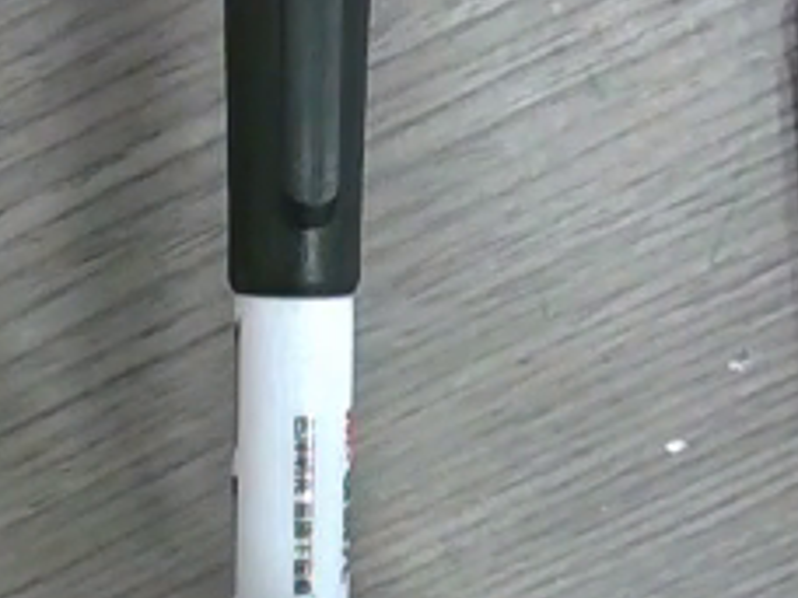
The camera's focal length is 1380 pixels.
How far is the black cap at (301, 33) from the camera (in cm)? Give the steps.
Real size ≈ 1.1 cm
Edge pixels: (225, 33), (365, 33)
Apparent size = 365 - 225 = 140 px
Depth = focal length · real size / apparent size = 1380 · 1.1 / 140 = 10.8 cm
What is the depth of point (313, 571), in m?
0.114
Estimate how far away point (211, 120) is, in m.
0.145
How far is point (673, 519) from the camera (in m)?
0.166
